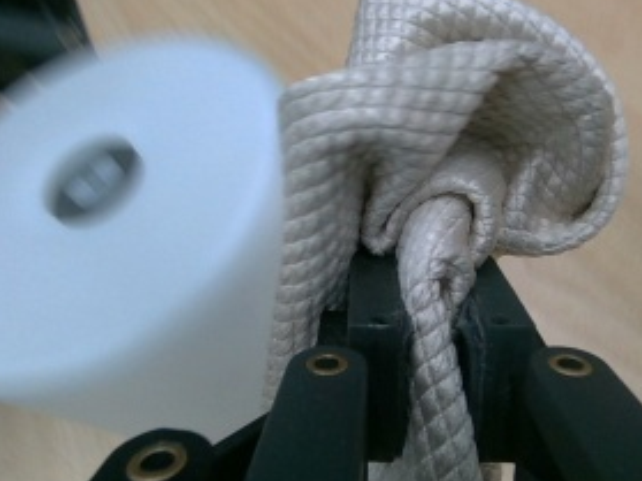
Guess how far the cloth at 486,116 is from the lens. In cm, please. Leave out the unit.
8.5
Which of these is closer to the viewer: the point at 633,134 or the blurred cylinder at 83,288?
blurred cylinder at 83,288
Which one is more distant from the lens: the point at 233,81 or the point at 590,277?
point at 590,277
